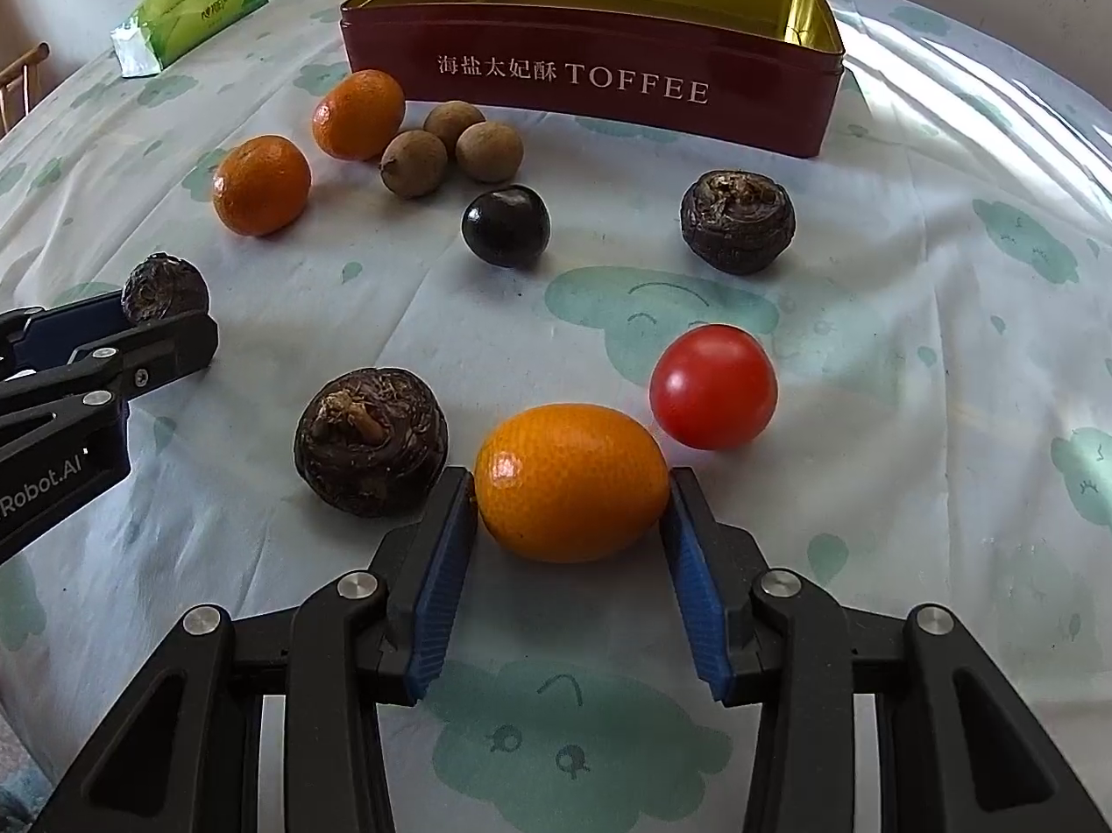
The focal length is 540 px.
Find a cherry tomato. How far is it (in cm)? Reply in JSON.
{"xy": [712, 391], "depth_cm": 11.7}
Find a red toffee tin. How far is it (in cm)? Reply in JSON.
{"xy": [723, 44], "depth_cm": 18.1}
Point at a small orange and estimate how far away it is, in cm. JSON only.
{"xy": [265, 178], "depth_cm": 16.7}
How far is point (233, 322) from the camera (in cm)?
16.0
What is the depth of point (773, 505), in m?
0.124
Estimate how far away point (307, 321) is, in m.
0.160
